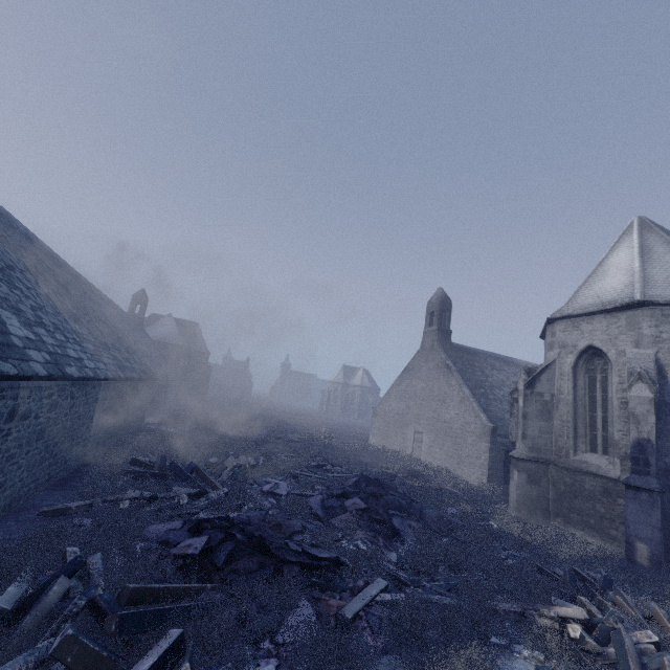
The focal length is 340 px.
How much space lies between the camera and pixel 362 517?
8.99 meters

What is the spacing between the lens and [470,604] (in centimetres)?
547

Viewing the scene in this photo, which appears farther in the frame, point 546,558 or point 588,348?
point 588,348

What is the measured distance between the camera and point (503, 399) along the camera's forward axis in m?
21.8

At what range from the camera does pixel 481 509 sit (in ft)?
42.2

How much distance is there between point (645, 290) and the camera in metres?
10.6

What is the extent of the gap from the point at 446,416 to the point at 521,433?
9909mm

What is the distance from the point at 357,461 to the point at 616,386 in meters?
13.4

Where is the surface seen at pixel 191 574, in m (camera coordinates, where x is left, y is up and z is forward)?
(2.26, -3.75, 5.25)

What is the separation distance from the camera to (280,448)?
59.6 ft

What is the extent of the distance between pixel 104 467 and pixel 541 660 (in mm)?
10501

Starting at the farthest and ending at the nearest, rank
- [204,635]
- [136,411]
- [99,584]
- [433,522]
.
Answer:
[136,411] > [433,522] > [99,584] > [204,635]

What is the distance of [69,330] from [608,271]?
18652 millimetres

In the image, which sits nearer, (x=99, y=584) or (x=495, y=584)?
(x=99, y=584)

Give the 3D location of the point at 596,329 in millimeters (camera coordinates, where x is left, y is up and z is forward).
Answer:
(-8820, 194, 11312)

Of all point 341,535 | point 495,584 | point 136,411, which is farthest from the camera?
point 136,411

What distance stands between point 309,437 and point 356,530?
1763cm

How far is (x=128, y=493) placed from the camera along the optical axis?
24.7ft

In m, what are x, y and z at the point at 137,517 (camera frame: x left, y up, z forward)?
(4.04, -3.74, 6.86)

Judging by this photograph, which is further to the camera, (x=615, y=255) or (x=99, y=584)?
(x=615, y=255)

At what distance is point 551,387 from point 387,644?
10.7m

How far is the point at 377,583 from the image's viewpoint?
5.92 meters

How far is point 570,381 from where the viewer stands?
38.5 feet
